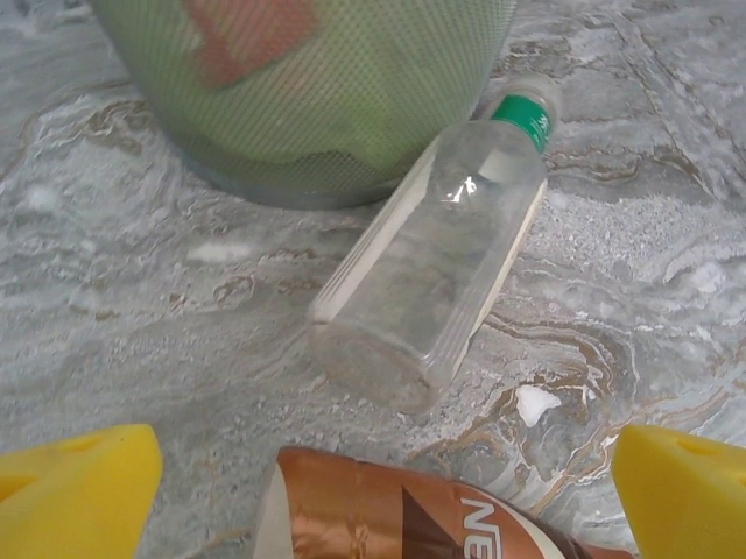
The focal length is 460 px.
1. As the camera sees it, on which side, left or right, is the green cap @ (523, 117) free to be touched without a sideways swipe also catching the brown-labelled bottle @ (385, 524)?
right
2. Which direction, right or left, would the green cap @ (523, 117) need to go to end up on the other side of the brown-labelled bottle @ (385, 524) as seen by the camera?
left
3. Using a camera frame where z increases straight out from the lens, is the z value of the green cap @ (523, 117) larger than that of the brown-labelled bottle @ (385, 524)?
yes
